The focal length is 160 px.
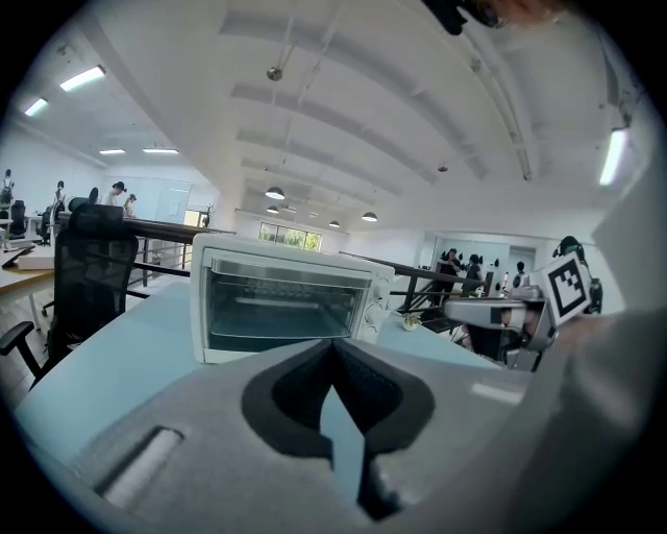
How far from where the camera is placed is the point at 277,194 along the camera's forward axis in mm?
3631

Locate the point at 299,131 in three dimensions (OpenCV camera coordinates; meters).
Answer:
(-0.758, -2.955, 2.924)

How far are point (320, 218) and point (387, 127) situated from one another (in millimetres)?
4105

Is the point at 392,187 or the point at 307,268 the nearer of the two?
the point at 307,268

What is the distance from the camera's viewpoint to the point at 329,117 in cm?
246.9

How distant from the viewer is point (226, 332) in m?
0.264

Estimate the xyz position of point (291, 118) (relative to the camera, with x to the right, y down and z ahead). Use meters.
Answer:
(-0.865, -2.978, 2.518)

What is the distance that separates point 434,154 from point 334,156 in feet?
8.161

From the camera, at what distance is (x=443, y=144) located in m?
2.390

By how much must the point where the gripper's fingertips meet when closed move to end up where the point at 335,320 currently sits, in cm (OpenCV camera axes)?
(-0.2, 11.4, 32.2)

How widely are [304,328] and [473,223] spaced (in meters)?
4.673

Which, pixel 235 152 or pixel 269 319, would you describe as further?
pixel 235 152

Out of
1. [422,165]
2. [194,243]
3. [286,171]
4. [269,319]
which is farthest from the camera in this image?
[286,171]

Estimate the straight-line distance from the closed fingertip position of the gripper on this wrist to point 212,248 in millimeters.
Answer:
243

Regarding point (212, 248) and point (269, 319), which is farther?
point (269, 319)

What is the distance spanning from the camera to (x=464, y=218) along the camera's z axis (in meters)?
3.338

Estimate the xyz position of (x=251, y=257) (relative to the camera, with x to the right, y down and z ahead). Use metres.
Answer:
(-0.135, -0.008, 0.243)

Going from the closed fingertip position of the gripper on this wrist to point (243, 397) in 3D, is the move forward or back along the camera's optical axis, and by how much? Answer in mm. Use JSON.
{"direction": "back", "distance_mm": 68}

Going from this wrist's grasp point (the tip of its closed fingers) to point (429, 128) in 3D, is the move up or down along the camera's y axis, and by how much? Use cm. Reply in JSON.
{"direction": "up", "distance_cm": 257.4}

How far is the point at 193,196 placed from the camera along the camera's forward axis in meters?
3.359

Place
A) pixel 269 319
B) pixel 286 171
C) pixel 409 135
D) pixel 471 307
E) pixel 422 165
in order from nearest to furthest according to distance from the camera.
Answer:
pixel 471 307, pixel 269 319, pixel 409 135, pixel 422 165, pixel 286 171

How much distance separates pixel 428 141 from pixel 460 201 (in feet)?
6.294

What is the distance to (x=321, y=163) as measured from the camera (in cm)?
390.2

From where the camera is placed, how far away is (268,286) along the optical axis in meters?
0.501

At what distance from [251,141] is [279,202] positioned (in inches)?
102.07

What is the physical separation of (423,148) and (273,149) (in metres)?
3.633

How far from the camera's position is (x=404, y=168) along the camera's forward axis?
3.621 metres
